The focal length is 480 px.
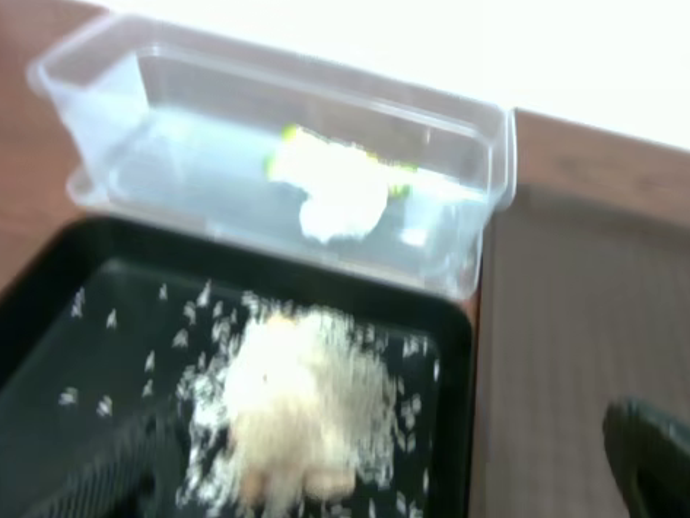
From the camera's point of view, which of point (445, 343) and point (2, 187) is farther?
point (2, 187)

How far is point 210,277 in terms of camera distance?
347 mm

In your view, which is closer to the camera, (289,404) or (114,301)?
(289,404)

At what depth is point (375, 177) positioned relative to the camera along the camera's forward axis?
29.2 centimetres

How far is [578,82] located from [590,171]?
11.9 centimetres

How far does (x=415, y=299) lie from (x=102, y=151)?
0.246 meters

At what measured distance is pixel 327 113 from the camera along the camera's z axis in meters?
0.414

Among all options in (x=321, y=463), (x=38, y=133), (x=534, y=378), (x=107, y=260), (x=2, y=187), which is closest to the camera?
(x=321, y=463)

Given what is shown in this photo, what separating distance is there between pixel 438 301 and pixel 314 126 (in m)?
0.203

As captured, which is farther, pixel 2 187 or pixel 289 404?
pixel 2 187

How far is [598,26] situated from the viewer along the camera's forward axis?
48.1cm

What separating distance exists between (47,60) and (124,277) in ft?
0.477

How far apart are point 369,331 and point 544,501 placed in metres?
0.151

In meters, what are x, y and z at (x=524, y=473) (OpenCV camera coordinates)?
(0.109, 0.130, 0.277)

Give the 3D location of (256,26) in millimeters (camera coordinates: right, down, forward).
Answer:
(-104, -274, 570)

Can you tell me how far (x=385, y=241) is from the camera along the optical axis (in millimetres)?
350

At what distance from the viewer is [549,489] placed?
10.69 inches

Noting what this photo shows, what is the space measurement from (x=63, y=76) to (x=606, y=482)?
1.420 feet

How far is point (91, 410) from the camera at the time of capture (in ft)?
0.927

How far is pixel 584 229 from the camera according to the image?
428 mm

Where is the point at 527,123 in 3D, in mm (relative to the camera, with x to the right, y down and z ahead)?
(215, -160, 539)

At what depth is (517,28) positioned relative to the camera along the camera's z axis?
501 millimetres

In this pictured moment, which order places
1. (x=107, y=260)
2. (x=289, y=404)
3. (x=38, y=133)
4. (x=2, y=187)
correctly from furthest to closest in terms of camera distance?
(x=38, y=133) > (x=2, y=187) > (x=107, y=260) > (x=289, y=404)
